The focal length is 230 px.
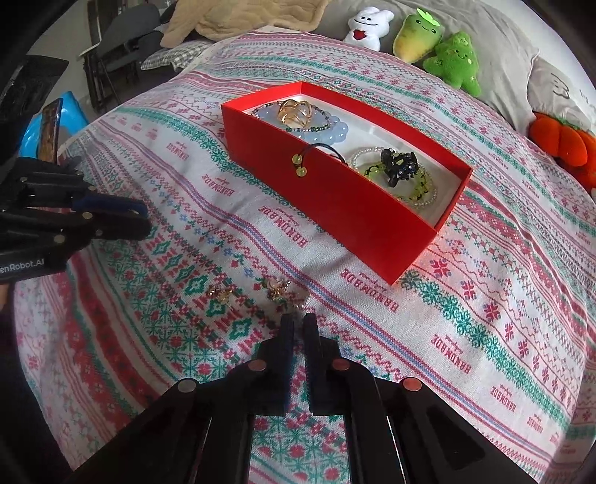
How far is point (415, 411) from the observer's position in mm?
53

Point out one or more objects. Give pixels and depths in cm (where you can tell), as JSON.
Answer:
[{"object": "orange pumpkin cushion", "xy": [563, 142]}, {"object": "open red box", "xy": [335, 201], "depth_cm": 12.7}, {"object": "black clip", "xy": [399, 166], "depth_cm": 12.5}, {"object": "blue stool", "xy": [71, 114]}, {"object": "gold ring", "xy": [294, 110]}, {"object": "sparkly earring", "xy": [278, 290], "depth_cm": 13.5}]

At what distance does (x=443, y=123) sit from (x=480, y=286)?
25.4 centimetres

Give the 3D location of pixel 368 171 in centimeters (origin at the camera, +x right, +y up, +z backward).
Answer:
(4.4, 5.8, -13.5)

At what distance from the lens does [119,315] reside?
11.1 cm

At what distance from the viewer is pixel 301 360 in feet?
0.37

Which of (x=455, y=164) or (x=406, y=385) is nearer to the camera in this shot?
(x=406, y=385)

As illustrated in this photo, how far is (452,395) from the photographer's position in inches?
4.04

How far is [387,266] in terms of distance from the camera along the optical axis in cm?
12.8

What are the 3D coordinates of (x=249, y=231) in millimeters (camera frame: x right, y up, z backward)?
(-32, 20, -147)

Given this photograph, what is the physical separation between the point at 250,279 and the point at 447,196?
0.14 metres

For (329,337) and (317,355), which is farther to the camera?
(329,337)

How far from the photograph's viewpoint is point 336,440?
8.9 centimetres

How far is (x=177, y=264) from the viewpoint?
0.14 m

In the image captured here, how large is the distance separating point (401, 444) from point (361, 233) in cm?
10.8

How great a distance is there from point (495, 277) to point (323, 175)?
0.533 ft

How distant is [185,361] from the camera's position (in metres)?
0.10

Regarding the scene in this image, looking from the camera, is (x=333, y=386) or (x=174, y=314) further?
(x=174, y=314)
